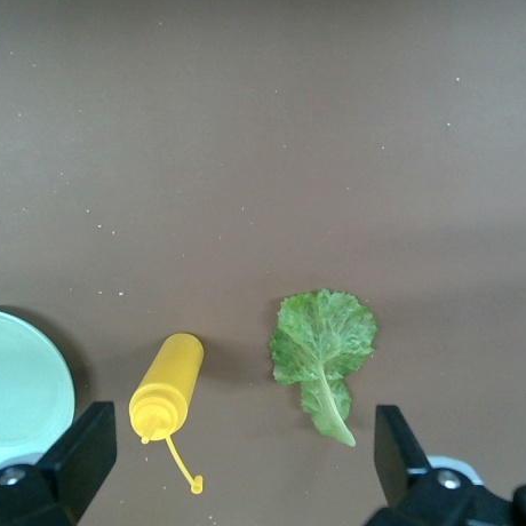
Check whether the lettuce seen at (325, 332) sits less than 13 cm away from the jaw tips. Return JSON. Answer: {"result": false}
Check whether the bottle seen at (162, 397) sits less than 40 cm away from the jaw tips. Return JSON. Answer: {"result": true}
